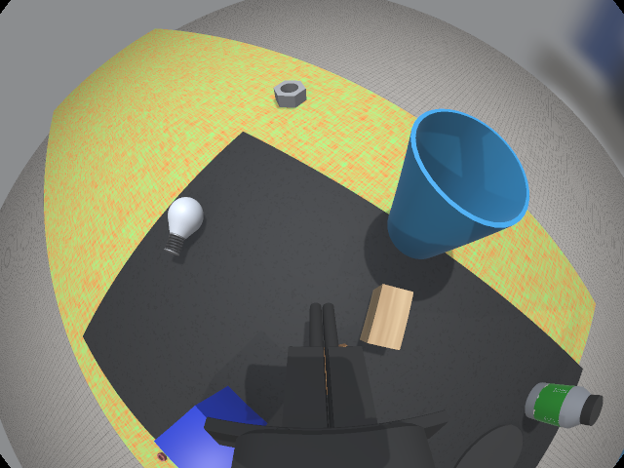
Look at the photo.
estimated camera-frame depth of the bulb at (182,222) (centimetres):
19.2
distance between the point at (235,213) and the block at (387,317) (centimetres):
16.8
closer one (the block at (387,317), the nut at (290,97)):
block
